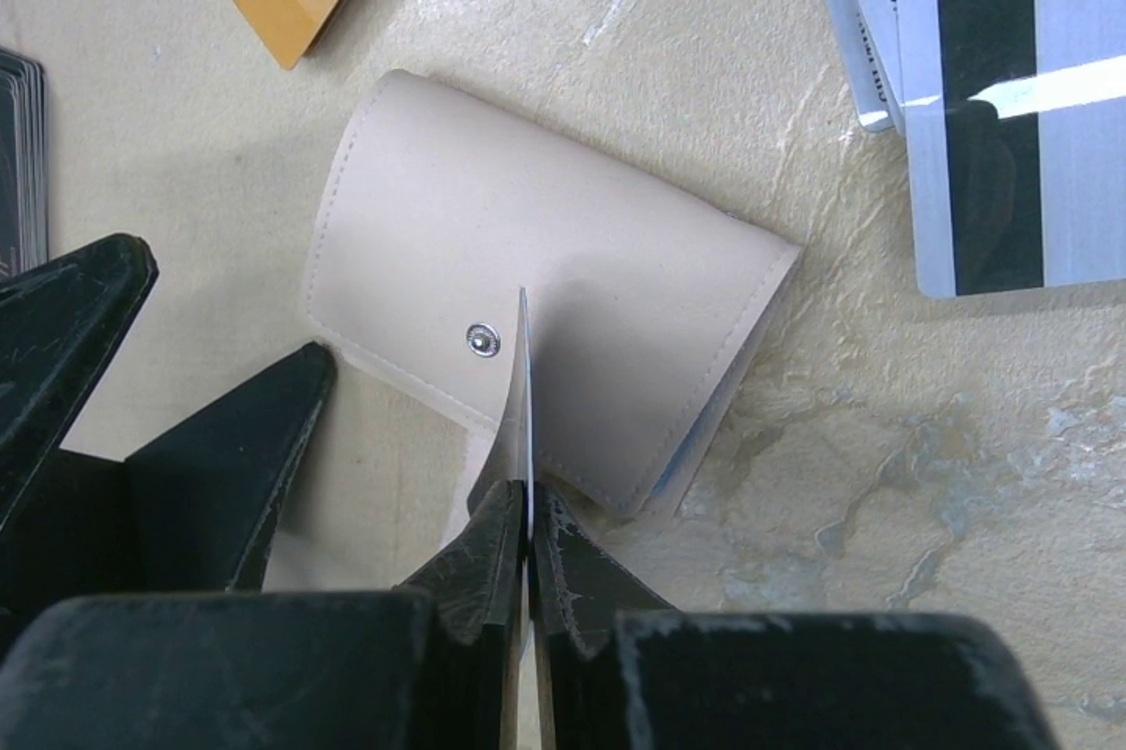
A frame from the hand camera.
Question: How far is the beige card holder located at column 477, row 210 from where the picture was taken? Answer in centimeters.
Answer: 15.7cm

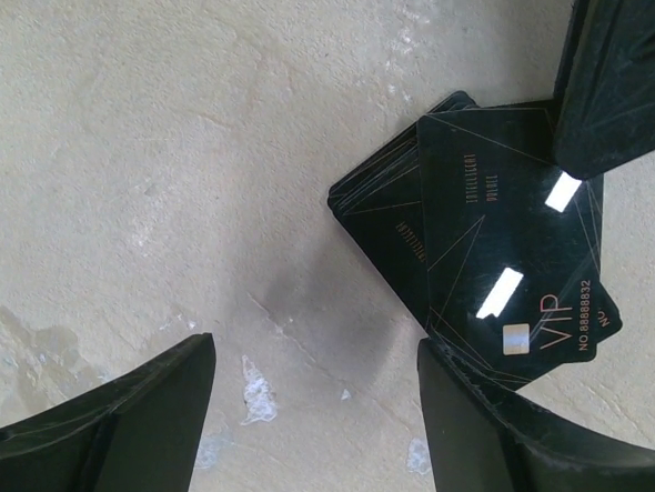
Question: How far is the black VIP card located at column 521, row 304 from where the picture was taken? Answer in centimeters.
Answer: 15.5cm

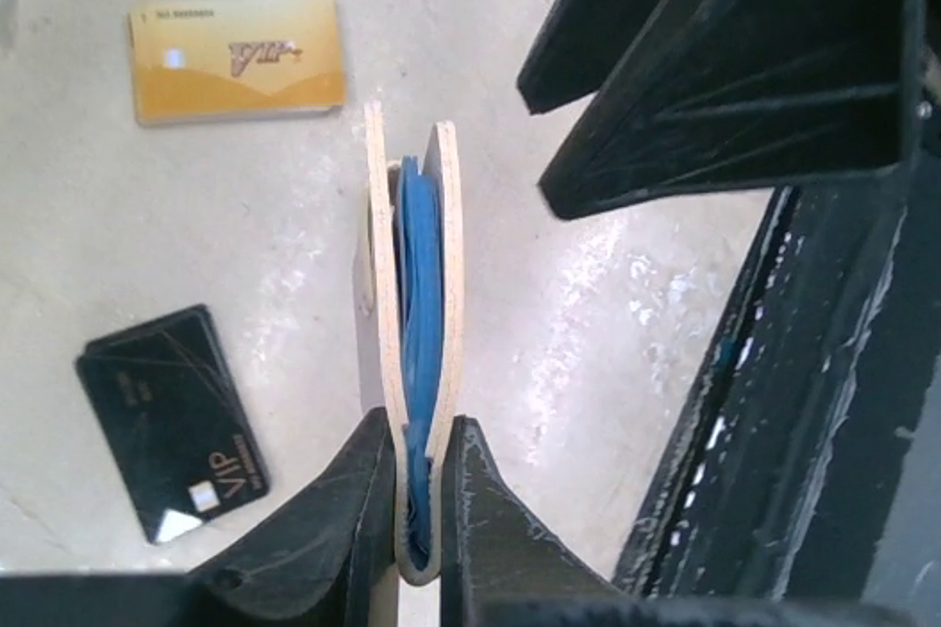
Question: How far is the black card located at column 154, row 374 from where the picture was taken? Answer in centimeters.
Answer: 32.7cm

